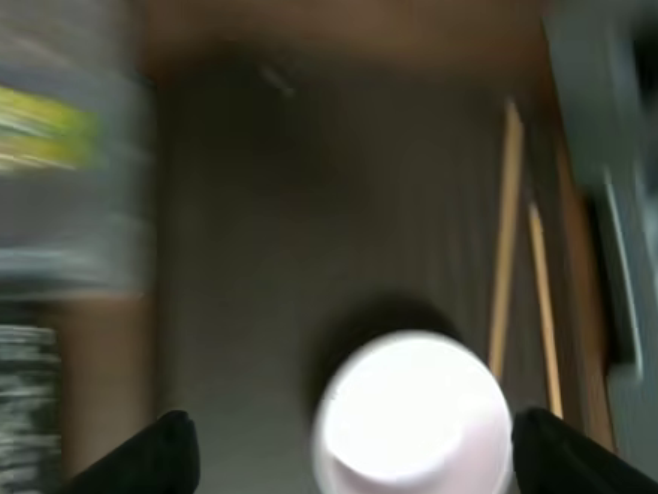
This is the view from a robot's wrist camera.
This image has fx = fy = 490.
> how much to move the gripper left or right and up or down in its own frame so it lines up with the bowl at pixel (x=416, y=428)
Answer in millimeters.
44 mm right, 174 mm down
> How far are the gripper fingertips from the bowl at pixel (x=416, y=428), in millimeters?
Approx. 251 mm
